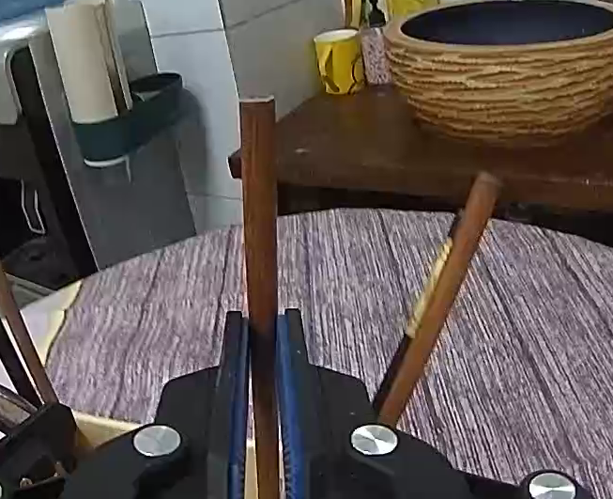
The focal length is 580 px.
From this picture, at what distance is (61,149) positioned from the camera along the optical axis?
0.773 metres

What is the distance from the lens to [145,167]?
926 mm

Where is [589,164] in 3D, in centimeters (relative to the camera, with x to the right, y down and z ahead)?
(35.0, -9.5, 64.8)

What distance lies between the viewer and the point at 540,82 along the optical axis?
0.626 metres

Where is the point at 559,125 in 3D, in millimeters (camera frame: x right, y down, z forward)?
(322, -148, 668)

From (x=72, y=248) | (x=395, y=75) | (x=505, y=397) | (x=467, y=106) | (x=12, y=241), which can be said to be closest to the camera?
(x=505, y=397)

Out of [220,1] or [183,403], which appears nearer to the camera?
[183,403]

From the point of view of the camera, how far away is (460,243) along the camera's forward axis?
0.159 m

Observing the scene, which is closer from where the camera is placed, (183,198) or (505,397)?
(505,397)

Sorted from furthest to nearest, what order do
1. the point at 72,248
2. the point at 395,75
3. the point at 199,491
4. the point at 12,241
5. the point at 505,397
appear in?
the point at 12,241
the point at 72,248
the point at 395,75
the point at 505,397
the point at 199,491

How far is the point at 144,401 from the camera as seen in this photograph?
0.441 metres

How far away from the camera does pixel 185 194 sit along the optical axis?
3.444 feet

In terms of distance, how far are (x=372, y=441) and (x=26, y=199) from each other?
35.37 inches

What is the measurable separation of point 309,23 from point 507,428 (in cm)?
85.8

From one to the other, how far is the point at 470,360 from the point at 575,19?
65.5 cm

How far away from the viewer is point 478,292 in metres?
0.494

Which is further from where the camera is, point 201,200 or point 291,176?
point 201,200

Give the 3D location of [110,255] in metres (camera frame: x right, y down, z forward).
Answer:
(-0.316, 0.013, 0.899)

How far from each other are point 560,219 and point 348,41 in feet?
1.716

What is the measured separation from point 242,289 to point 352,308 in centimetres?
11.2

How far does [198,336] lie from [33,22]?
565 mm

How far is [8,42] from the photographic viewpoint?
2.278ft

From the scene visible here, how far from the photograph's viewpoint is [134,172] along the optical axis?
90.3cm
